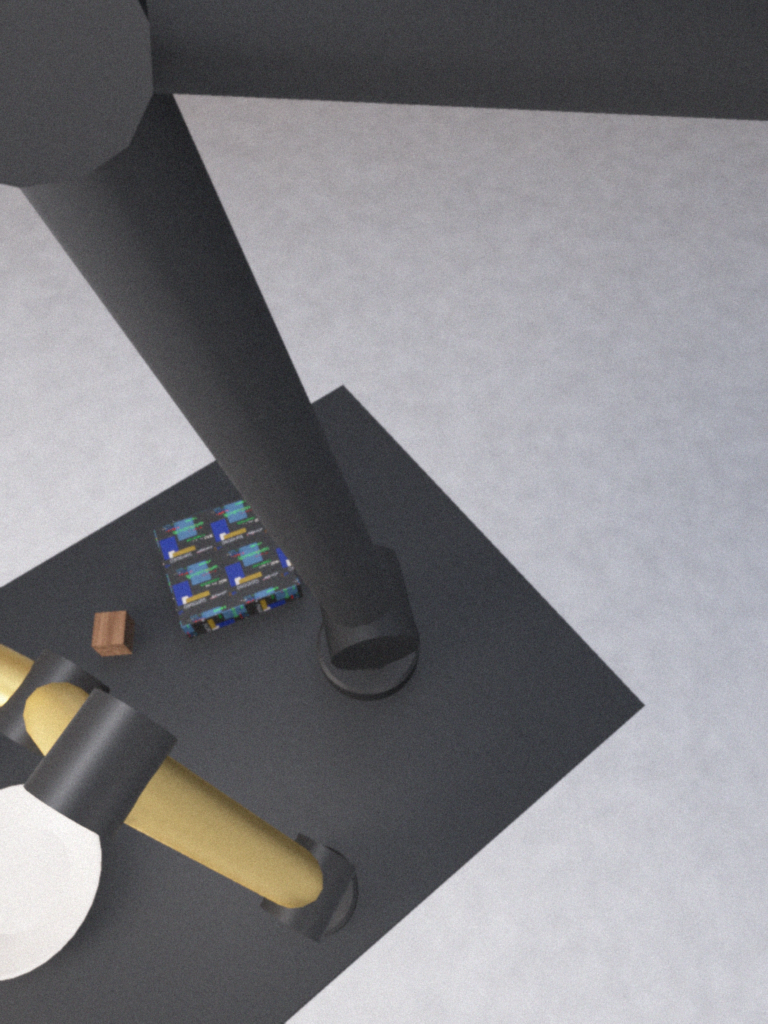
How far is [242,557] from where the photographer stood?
0.872 m

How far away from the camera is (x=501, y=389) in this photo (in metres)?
2.093

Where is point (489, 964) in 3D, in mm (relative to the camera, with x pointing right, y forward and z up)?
(201, 1409, -862)

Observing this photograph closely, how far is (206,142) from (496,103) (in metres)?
2.739

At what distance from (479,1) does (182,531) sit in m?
0.732

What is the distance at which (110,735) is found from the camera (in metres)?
0.424

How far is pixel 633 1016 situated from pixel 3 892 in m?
1.190

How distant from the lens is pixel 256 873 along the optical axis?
1.804 ft

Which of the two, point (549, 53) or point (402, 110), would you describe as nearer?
point (549, 53)

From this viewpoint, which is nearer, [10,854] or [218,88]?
[218,88]

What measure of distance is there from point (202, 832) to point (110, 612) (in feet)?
1.350

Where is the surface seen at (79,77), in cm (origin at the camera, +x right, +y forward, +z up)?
(-8.9, 21.5, 12.7)

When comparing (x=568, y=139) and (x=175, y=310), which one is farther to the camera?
(x=568, y=139)

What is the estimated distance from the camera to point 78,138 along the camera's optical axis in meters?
0.230

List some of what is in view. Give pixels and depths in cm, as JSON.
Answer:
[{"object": "block", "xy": [113, 633], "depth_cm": 83.1}]

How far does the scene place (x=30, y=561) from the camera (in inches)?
72.19

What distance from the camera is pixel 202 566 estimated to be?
0.867 meters

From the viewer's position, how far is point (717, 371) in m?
2.122
